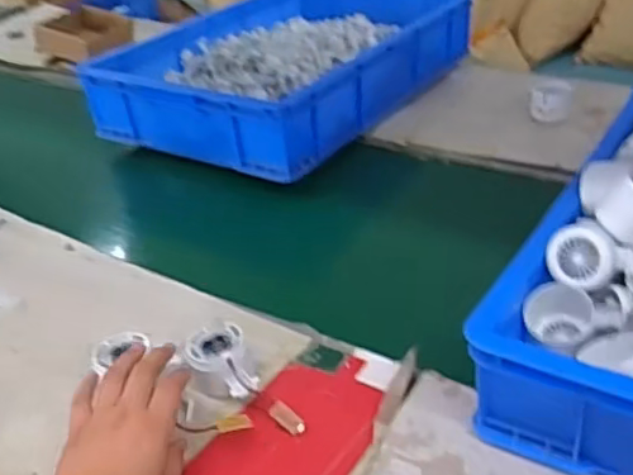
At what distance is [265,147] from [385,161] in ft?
0.770

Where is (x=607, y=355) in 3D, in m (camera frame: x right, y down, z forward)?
(0.231, 0.094, 0.569)

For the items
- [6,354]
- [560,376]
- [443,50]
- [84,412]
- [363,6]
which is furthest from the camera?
[363,6]

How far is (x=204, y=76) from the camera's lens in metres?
1.317

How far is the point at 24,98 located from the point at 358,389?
1.550m

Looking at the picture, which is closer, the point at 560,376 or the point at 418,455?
the point at 560,376

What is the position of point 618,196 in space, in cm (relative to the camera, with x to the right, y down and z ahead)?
(26.6, -3.6, 63.5)

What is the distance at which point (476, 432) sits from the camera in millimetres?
628

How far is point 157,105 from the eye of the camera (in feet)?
3.668

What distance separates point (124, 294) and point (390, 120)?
1.777 ft

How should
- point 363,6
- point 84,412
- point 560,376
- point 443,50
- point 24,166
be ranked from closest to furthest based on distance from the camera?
point 560,376
point 84,412
point 443,50
point 363,6
point 24,166

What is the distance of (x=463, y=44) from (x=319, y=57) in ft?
1.116

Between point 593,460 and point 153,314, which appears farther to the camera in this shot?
point 153,314

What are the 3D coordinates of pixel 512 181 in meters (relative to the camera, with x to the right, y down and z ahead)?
(0.287, -0.082, 1.066)

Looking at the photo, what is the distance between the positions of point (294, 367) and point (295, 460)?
11.3 cm

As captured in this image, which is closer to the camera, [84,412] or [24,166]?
[84,412]

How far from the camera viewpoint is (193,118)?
42.92 inches

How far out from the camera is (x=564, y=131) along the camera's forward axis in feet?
3.793

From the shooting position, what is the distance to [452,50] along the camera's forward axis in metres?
1.388

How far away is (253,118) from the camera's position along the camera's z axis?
100.8 centimetres

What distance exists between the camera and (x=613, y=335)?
0.596 meters

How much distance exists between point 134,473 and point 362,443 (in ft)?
0.645

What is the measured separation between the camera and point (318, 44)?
4.072 feet
